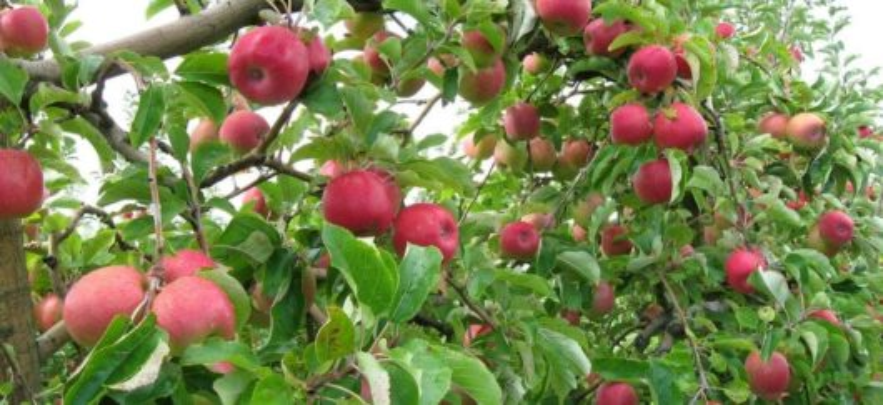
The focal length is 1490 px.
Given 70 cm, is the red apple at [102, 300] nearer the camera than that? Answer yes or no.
no
